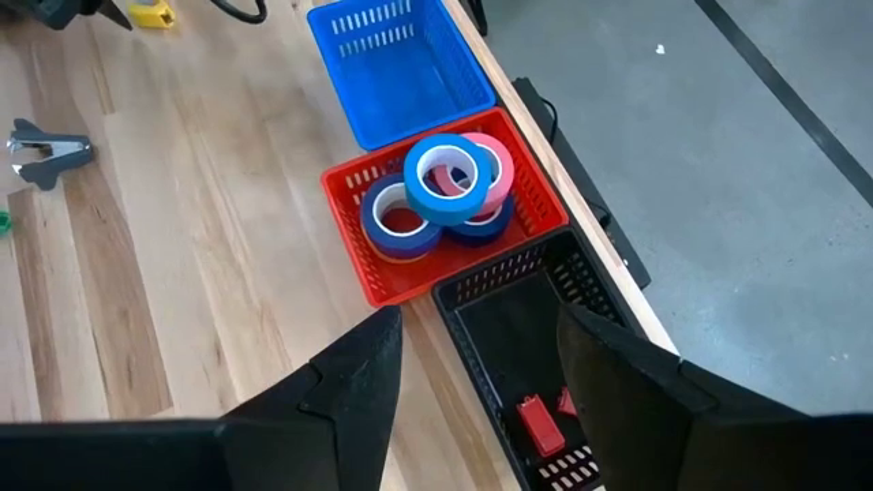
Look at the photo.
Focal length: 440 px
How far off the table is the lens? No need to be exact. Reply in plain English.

The camera is 35 centimeters above the table.

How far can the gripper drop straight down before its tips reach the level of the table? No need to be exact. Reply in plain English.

To bring its tips level with the table, the hand must descend 24 centimeters.

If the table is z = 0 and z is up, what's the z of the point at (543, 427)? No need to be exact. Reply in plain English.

The point at (543, 427) is 2 centimeters above the table.

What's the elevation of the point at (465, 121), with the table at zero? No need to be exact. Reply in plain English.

Measured up from the table, the point at (465, 121) is at 6 centimeters.

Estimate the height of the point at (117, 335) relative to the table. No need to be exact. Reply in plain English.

The point at (117, 335) is 0 centimeters above the table.

